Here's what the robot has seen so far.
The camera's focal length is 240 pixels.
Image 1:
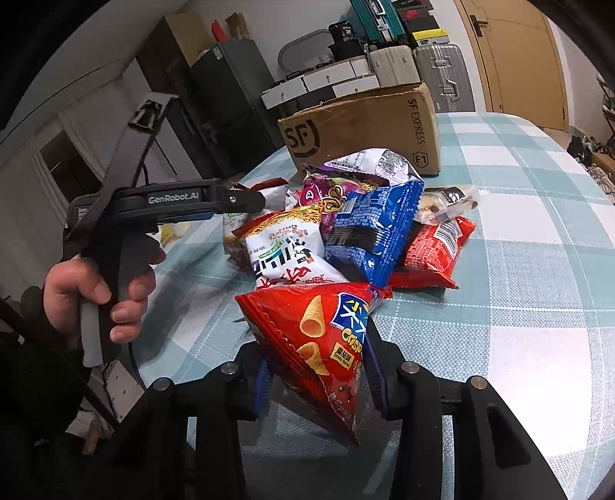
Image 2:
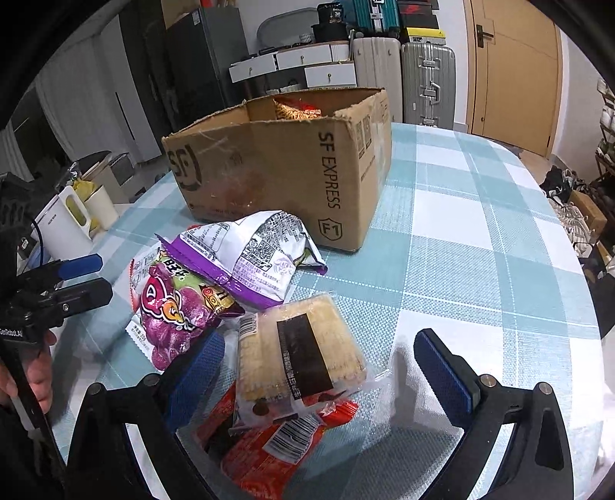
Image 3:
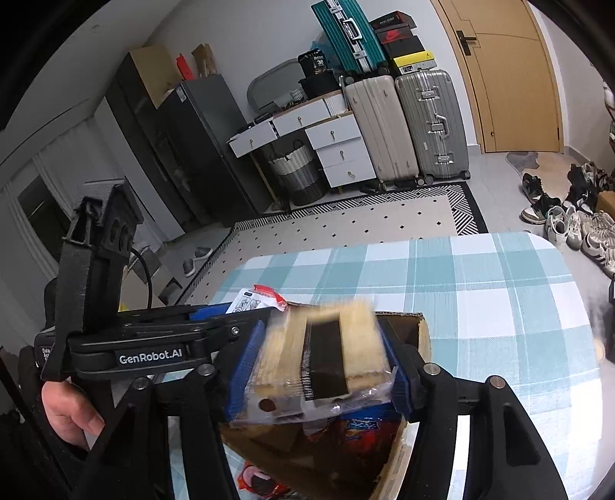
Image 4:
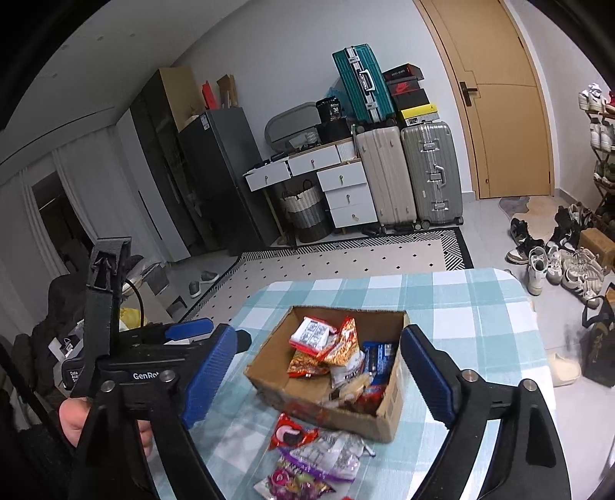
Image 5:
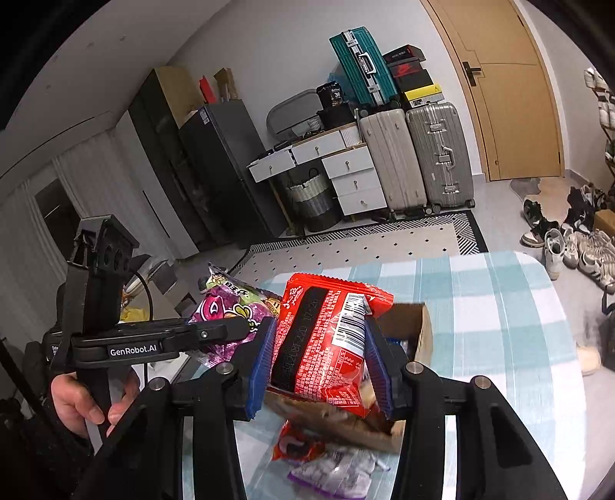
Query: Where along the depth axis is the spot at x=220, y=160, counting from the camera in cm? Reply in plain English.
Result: About 190 cm from the camera.
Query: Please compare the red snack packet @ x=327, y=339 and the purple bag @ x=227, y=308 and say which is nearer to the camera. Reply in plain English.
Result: It's the red snack packet.
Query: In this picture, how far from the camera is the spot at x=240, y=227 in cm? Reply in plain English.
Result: 237 cm or so.
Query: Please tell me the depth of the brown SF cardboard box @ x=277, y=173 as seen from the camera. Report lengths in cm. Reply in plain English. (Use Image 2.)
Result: The brown SF cardboard box @ x=277, y=173 sits about 15 cm away.
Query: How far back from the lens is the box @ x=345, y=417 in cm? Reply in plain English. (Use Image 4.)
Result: About 21 cm.
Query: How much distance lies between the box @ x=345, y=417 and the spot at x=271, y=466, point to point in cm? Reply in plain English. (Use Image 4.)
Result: Best guess: 16 cm.
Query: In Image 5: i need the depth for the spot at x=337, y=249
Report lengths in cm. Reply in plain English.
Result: Its depth is about 167 cm.
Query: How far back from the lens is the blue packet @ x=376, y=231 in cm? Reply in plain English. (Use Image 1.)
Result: Looks like 12 cm.
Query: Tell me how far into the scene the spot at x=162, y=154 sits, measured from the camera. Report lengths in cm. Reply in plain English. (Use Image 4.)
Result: 215 cm, roughly.
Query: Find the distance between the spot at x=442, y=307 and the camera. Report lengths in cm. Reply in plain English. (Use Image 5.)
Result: Its depth is about 36 cm.
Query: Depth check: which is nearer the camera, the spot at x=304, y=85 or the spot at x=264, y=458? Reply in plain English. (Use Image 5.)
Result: The nearer one is the spot at x=264, y=458.
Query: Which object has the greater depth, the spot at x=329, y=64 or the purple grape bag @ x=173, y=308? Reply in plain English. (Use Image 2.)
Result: The more distant is the spot at x=329, y=64.
